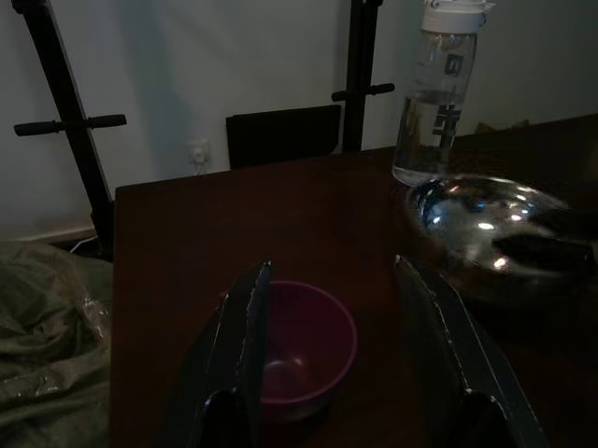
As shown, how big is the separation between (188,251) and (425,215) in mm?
250

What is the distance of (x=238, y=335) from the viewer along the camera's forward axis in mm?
76

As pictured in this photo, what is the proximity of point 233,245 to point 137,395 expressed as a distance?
177mm

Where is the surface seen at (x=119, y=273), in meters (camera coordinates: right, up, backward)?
(-0.183, -0.049, -0.380)

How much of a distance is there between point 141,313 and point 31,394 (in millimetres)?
416

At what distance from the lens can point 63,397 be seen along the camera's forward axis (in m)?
0.609

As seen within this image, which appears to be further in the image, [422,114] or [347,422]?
[422,114]

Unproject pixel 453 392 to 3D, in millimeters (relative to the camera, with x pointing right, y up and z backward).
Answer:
(28, -31, -70)

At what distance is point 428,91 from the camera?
46.0 cm

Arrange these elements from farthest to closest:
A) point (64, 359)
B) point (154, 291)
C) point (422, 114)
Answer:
point (64, 359) → point (422, 114) → point (154, 291)

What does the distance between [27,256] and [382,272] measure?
2.510 ft

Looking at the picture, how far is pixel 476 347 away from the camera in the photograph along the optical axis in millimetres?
74

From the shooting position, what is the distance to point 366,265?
390 mm

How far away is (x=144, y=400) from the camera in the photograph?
0.272 m

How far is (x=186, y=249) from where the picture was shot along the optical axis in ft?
1.343

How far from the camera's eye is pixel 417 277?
0.094 meters

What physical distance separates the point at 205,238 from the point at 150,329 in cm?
12.8

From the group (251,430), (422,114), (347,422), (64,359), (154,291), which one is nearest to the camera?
(251,430)

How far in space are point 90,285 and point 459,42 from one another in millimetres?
746

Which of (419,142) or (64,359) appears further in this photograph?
(64,359)

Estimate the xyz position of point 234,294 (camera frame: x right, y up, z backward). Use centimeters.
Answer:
(-1.6, -1.6, -8.8)

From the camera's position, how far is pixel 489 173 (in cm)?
55.7
